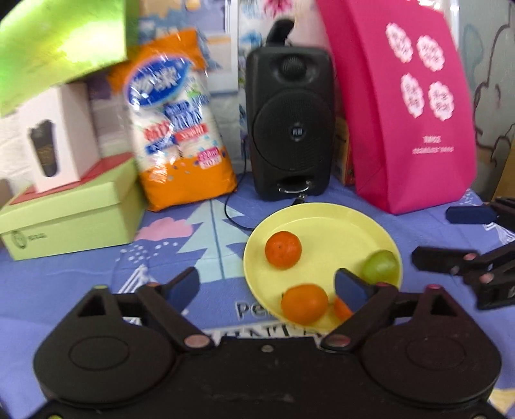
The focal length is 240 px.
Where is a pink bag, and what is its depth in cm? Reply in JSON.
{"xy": [409, 106], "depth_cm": 29.8}
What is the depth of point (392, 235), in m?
0.302
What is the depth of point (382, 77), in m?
0.265
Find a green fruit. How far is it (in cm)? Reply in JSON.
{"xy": [380, 266], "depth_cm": 22.7}
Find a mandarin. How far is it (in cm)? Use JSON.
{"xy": [283, 249], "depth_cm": 25.9}
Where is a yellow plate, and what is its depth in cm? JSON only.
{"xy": [348, 222], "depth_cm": 32.1}
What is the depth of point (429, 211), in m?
0.351
